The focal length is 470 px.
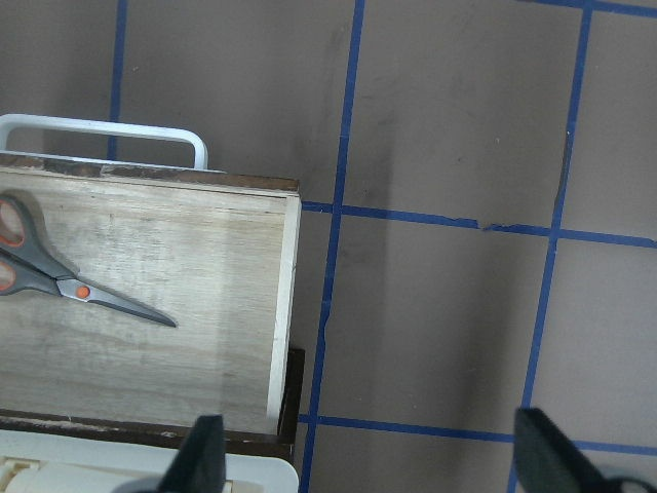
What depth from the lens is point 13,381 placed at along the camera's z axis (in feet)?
1.343

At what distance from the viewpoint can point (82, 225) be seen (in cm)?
40.3

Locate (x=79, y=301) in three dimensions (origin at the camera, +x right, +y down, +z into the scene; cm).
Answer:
(-21.8, 5.0, 40.4)

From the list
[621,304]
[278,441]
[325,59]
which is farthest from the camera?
[621,304]

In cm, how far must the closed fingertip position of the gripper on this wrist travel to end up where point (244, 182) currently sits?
22.6

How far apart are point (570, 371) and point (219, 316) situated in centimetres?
39.8

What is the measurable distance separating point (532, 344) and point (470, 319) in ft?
0.250

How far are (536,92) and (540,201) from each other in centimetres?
11.6

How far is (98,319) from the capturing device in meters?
0.405

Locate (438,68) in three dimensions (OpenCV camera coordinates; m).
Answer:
(0.110, -0.185, 0.500)

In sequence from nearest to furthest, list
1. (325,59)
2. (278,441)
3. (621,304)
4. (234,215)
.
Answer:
(278,441) < (234,215) < (325,59) < (621,304)

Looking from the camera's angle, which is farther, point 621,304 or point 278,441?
point 621,304

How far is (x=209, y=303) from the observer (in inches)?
15.99

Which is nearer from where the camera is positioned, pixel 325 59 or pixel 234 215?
pixel 234 215

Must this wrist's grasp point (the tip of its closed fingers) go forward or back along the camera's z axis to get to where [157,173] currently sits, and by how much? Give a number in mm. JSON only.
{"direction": "forward", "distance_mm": 184}

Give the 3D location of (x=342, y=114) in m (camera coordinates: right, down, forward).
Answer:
(0.008, -0.137, 0.504)

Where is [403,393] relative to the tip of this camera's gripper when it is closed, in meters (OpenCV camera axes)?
(0.068, 0.110, 0.378)

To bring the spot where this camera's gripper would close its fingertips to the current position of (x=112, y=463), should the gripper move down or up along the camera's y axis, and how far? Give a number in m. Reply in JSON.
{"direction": "down", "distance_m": 0.084}

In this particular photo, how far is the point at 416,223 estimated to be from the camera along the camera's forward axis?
517 mm

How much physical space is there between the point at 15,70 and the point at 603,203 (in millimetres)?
645

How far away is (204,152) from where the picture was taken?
1.248ft

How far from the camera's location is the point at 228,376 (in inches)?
16.17

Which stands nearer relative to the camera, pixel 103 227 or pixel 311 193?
pixel 103 227

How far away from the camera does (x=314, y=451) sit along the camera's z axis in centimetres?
54.3

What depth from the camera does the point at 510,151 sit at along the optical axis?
1.675 ft

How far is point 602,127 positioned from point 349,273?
0.314 meters

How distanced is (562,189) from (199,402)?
427mm
